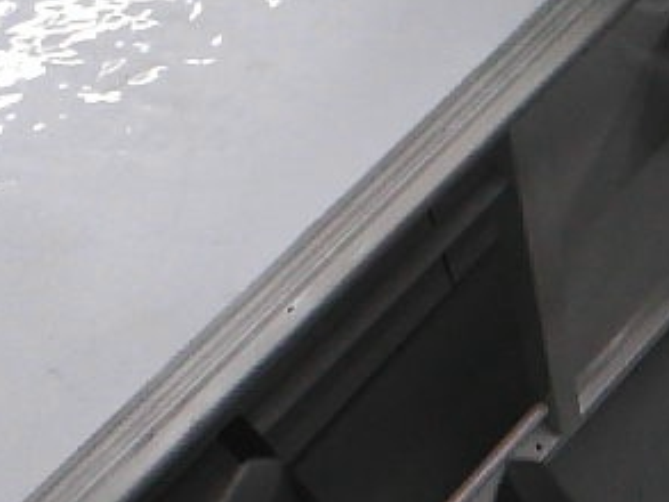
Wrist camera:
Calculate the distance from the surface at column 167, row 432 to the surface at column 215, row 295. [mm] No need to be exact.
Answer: 38 millimeters
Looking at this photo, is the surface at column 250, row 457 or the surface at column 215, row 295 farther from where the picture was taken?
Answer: The surface at column 250, row 457 sits farther back.
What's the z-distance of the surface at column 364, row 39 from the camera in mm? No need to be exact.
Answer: 313 millimeters, roughly.
